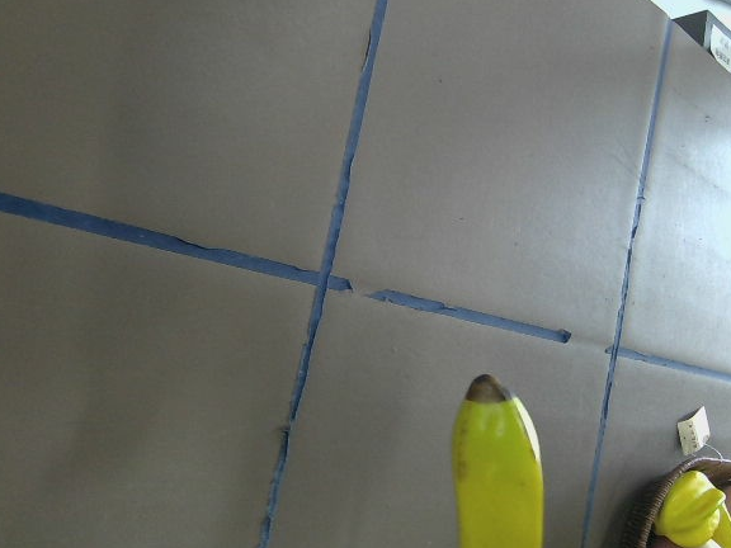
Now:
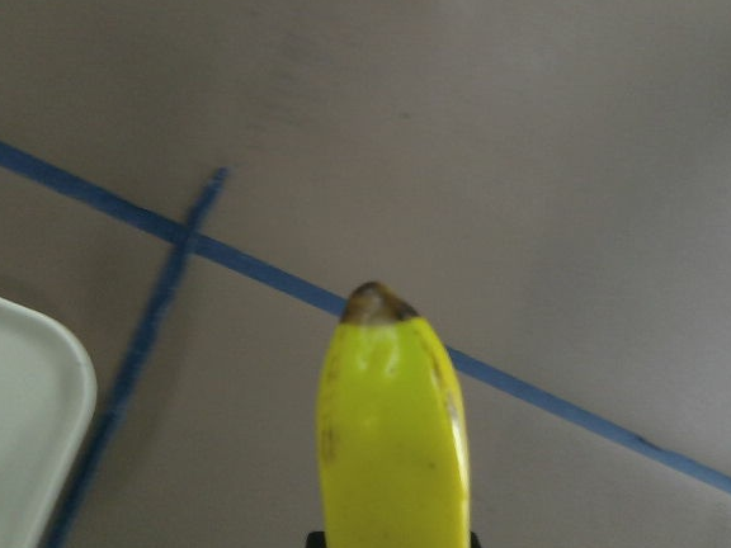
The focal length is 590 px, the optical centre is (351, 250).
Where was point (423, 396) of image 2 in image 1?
moved
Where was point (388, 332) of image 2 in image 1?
moved
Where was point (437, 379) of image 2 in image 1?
moved
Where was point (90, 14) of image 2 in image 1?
out of view
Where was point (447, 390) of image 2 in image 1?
moved
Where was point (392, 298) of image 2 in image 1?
moved
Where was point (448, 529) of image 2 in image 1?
moved
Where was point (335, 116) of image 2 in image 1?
out of view
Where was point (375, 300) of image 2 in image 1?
moved
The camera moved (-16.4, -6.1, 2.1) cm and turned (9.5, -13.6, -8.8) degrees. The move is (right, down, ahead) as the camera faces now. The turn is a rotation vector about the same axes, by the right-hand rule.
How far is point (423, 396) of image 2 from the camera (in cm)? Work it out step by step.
In image 1: it moved, so can't triangulate
Depth by eye ≈ 13.2 cm
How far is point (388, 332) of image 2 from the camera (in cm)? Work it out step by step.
In image 1: it moved, so can't triangulate
Depth by eye ≈ 13.5 cm
